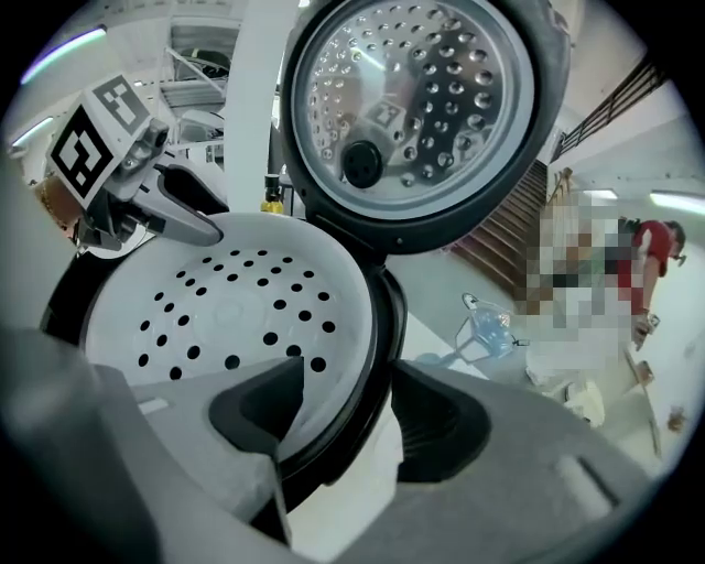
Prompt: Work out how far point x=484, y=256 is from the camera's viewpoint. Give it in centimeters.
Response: 186.7 cm

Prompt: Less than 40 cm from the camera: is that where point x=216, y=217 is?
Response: Yes

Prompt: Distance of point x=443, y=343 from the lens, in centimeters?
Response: 34.7 cm

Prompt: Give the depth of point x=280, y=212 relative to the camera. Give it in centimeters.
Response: 37.2 cm

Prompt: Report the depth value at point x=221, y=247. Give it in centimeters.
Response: 17.3 cm

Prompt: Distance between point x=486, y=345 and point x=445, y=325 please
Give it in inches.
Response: 44.2 in

